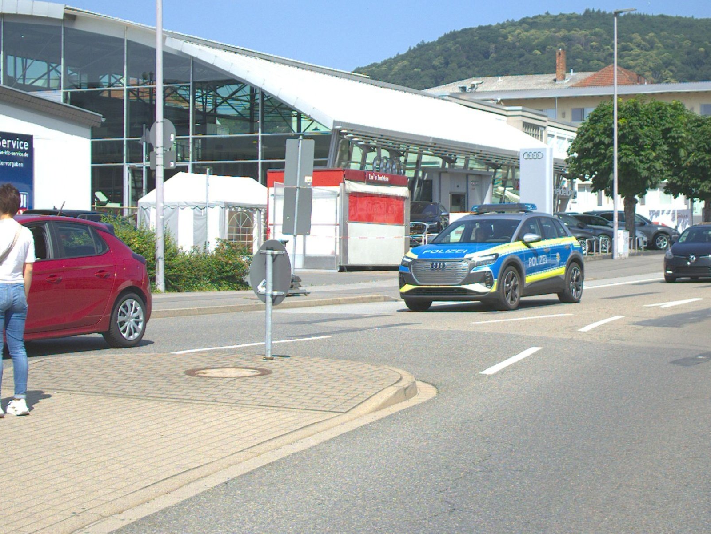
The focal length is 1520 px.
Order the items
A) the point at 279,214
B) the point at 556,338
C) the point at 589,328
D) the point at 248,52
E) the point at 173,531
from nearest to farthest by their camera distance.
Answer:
the point at 173,531 → the point at 556,338 → the point at 589,328 → the point at 279,214 → the point at 248,52

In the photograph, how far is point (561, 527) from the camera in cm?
783

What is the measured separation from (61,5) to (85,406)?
49995 millimetres

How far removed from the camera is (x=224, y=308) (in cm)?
2422

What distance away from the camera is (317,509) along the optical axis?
8.14 meters

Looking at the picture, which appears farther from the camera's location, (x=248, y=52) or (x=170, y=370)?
(x=248, y=52)

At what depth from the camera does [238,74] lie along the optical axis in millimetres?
57037

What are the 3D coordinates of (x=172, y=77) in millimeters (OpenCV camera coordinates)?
(-3394, -3498, 28264)

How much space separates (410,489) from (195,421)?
268 cm

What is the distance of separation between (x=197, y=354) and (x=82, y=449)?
5781 millimetres

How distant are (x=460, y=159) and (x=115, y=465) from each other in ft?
173

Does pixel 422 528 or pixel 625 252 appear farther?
pixel 625 252

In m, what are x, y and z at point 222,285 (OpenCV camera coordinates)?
(-2.63, 0.36, 30.14)

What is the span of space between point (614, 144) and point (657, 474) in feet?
171

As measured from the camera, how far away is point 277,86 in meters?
55.1

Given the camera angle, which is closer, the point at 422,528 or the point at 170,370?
the point at 422,528

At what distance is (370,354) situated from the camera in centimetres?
1602

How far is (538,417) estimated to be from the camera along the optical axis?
11.7 metres

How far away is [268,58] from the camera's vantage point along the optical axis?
61.5 metres

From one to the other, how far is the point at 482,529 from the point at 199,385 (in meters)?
5.17

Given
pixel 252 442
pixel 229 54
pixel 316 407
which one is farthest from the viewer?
pixel 229 54

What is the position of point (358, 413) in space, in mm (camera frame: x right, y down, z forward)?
(21, 1097, 11498)

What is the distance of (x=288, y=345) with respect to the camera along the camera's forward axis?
1696cm
